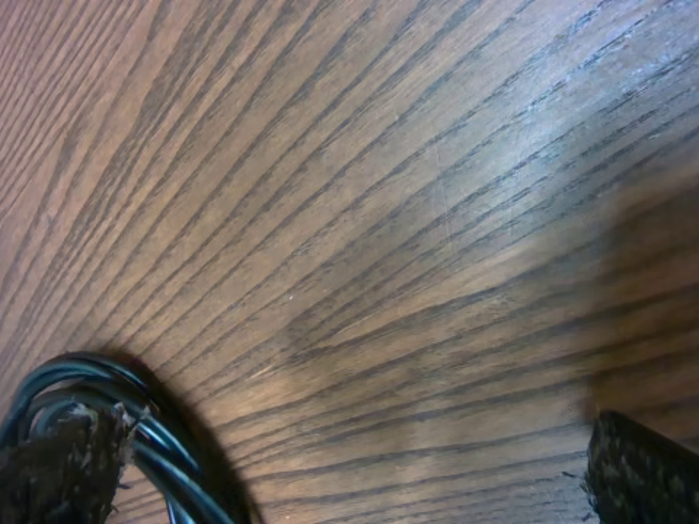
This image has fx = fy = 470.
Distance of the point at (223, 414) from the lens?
About 0.169 m
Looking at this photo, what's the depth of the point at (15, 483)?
About 0.066 m
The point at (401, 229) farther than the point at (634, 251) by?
About 0.026 m
